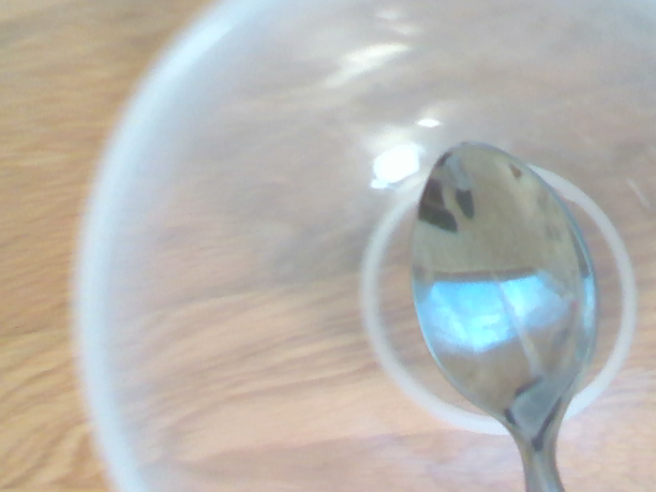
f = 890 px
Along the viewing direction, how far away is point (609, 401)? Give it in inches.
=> About 9.6 in from the camera.
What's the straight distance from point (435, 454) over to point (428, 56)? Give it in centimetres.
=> Just about 11.5 cm.
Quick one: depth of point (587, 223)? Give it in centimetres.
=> Roughly 24.2 cm.
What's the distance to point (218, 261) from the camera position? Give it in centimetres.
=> 27.3 cm or so.
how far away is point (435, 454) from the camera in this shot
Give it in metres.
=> Its depth is about 0.260 m.
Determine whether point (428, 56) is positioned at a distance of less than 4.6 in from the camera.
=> no
